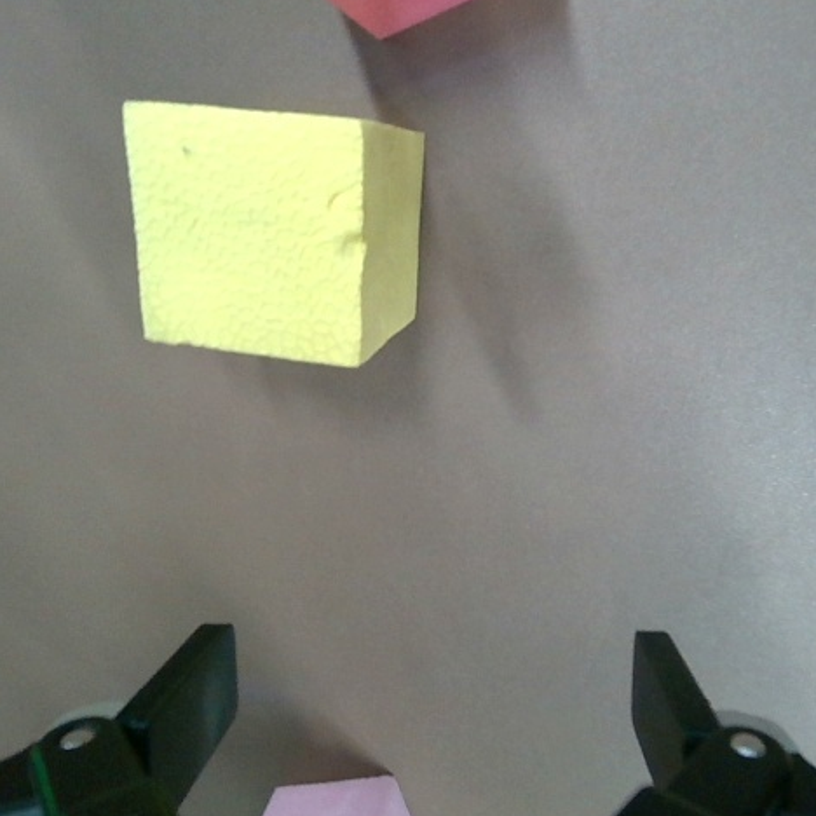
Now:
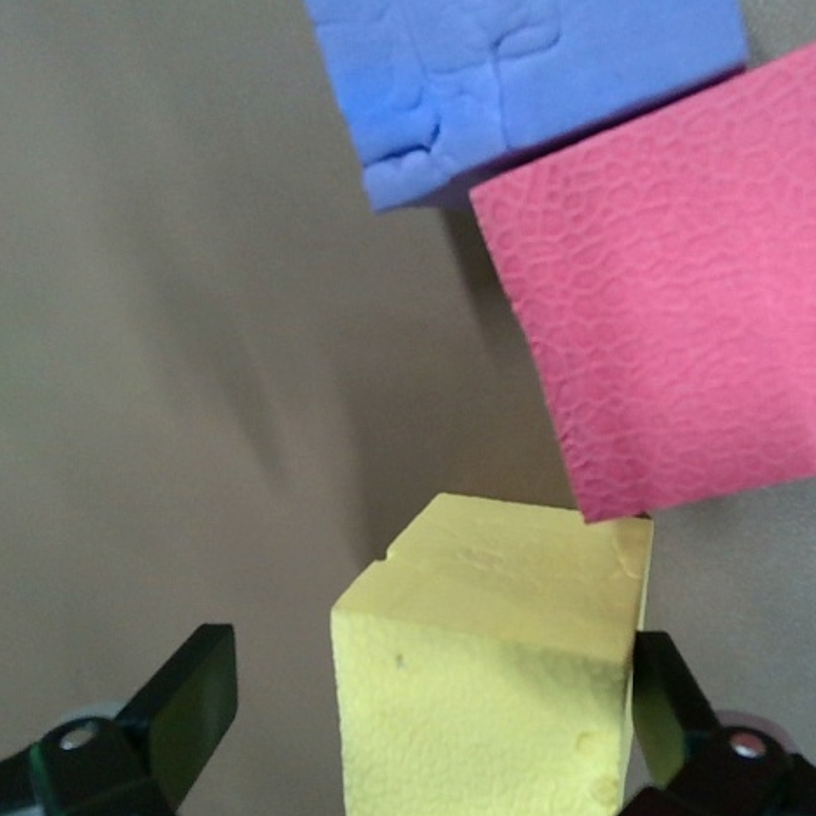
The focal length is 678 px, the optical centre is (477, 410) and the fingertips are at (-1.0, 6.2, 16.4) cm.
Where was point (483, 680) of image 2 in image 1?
[258, 160]
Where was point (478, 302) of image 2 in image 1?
out of view
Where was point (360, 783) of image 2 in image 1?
[156, 291]
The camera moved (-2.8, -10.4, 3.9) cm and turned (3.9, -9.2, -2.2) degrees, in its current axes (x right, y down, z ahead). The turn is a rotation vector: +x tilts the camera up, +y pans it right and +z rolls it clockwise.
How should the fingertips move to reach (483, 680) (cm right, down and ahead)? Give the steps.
In image 1: (258, 160)
Lens distortion: small
With the camera's turn undone = (258, 160) rotated by (-3.9, 9.2, 2.2) degrees = (385, 214)
Parallax in y = 214 - 680 = -466 px
Pixels from centre = 214 - 410 = -196 px
Depth = (focal length × move down - pixels from centre × move ahead) / parallax = (678 × (-10.4) - (-196) × 3.9) / (-466) = (-7051.2 - (-764.4)) / (-466) = -6286.8 / (-466) = 13.5 cm
Right of the camera = (x - centre x) × depth / focal length = (483 - 477) × 13.5 / 678 = 0.1 cm
Down from the camera = (y - centre y) × depth / focal length = (680 - 410) × 13.5 / 678 = 5.4 cm
From the fingertips = (right, down, depth) - fingertips = (0.1, 5.4, 13.5) - (-1.0, 6.2, 16.4) = (1.1, -0.8, -2.9) cm
Is that point where the fingertips would close? maybe
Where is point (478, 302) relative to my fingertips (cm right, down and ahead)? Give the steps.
In image 1: out of view, so can't triangulate
Estimated depth ≈ 17.4 cm
Right of the camera = (x - centre x) × depth / focal length = (478 - 477) × 17.4 / 678 = 0.0 cm
Down from the camera = (y - centre y) × depth / focal length = (302 - 410) × 17.4 / 678 = -2.8 cm
From the fingertips = (right, down, depth) - fingertips = (0.0, -2.8, 17.4) - (-1.0, 6.2, 16.4) = (1.0, -9.0, 1.0) cm
Is that point where the fingertips would close? no
